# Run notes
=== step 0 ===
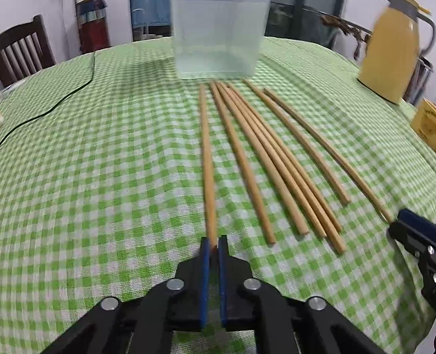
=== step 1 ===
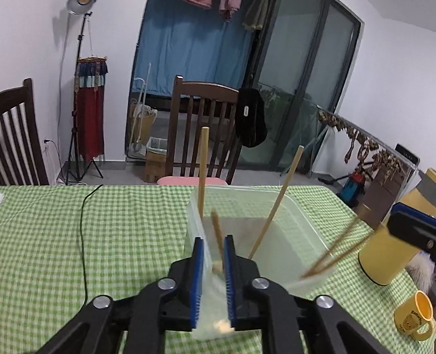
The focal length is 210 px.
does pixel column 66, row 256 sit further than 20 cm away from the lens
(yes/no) yes
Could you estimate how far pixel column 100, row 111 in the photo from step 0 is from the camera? 22.4 cm
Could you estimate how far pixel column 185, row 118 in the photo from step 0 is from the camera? 21.9 cm
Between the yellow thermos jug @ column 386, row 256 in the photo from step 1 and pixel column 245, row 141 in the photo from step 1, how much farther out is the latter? 71.3 cm
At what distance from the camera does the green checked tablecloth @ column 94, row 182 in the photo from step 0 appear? 15.4 cm
